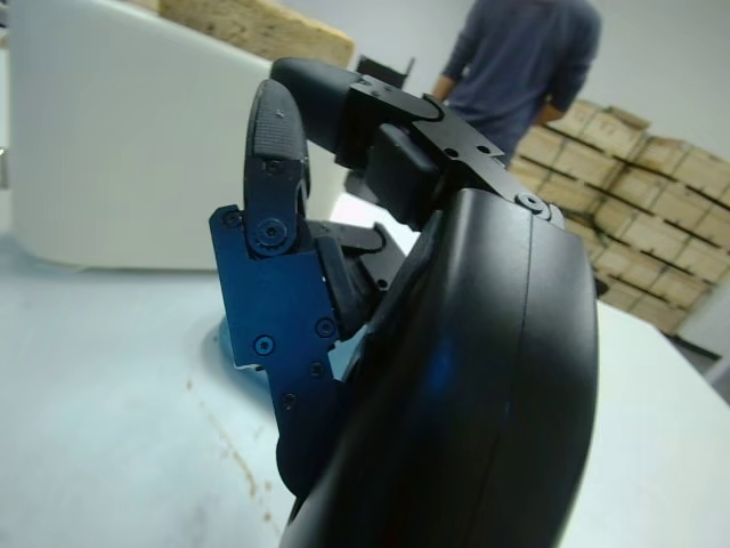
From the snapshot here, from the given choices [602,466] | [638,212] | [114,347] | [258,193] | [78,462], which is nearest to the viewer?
[258,193]

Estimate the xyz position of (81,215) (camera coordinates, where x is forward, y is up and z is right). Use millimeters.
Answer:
(219, 35, -176)

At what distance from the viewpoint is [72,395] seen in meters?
0.169

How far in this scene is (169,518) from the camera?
0.473 feet

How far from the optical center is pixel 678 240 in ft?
8.280

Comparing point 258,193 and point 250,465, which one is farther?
point 250,465

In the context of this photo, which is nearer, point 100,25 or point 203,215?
point 100,25

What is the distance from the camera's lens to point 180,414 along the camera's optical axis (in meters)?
0.184

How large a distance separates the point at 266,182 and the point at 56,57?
18.4 cm

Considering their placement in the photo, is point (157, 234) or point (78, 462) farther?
point (157, 234)

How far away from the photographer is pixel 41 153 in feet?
0.633

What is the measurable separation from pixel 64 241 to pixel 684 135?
381.5 centimetres

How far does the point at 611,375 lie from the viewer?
432mm

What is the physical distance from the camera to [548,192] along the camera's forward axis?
2817 mm

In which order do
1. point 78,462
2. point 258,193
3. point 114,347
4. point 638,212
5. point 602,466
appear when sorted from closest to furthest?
point 258,193, point 78,462, point 114,347, point 602,466, point 638,212

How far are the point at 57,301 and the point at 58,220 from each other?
5.1 centimetres

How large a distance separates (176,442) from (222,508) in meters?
0.040

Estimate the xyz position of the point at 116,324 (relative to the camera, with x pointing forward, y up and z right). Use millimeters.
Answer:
(217, -35, -151)

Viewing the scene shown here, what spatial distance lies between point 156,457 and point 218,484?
32 mm

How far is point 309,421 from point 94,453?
0.475 ft

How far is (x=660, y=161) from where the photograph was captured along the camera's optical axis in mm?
2401

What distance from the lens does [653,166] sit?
2458 mm

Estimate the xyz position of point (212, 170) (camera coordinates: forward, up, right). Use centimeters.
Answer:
(24.0, 6.9, -10.0)
